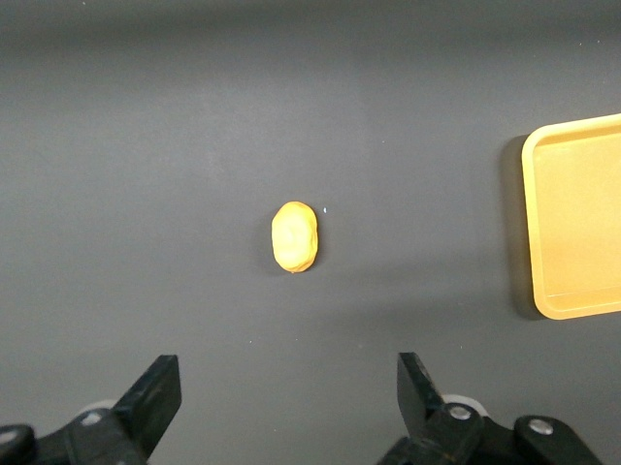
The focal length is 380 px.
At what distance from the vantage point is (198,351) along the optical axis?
0.55 m

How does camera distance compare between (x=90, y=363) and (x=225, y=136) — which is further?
(x=90, y=363)

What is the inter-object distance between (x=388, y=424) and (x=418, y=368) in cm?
49.3

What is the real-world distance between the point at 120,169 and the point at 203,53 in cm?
19.4

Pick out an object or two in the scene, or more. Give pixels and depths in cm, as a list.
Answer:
- potato (294, 236): 47.5 cm
- tray (572, 232): 51.4 cm

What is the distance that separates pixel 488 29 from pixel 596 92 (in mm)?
169

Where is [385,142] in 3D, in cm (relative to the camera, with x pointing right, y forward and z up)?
(9.8, 51.2, 12.8)

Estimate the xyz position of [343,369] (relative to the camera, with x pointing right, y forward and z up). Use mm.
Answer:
(43, 551, -195)

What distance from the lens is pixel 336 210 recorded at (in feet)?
1.72

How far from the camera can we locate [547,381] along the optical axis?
55.1 cm

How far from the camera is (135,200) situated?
1.718 feet

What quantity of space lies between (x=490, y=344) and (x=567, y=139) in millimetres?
301

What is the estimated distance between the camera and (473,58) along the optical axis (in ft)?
1.64

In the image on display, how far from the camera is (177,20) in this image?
496 millimetres

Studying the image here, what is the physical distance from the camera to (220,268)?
1.756 feet

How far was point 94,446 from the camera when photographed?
0.09m
